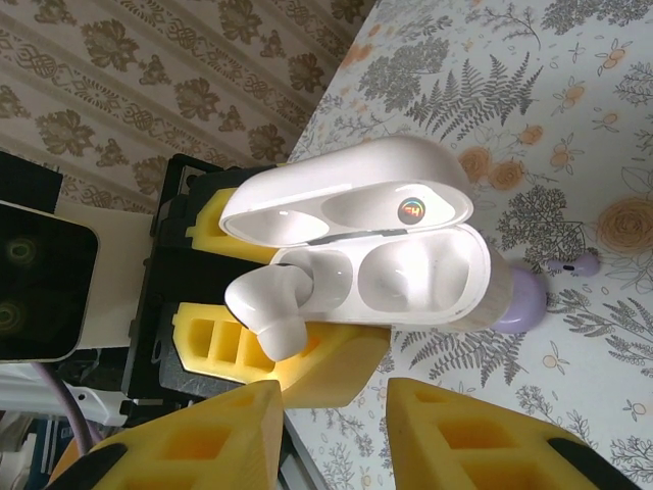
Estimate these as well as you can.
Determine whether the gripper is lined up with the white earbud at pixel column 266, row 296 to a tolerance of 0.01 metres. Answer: no
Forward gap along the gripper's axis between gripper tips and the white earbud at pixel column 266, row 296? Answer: about 0.009 metres
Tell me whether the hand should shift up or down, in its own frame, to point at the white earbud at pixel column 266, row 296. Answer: up
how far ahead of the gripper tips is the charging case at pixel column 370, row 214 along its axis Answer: about 0.017 metres
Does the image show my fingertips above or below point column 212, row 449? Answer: above
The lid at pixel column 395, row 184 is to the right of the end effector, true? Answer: yes
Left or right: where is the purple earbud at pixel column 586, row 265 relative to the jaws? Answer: right
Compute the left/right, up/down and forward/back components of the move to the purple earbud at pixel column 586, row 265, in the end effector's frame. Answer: right: 0.169 metres, down: 0.051 metres, forward: 0.159 metres
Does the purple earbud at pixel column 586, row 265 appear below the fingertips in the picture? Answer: no
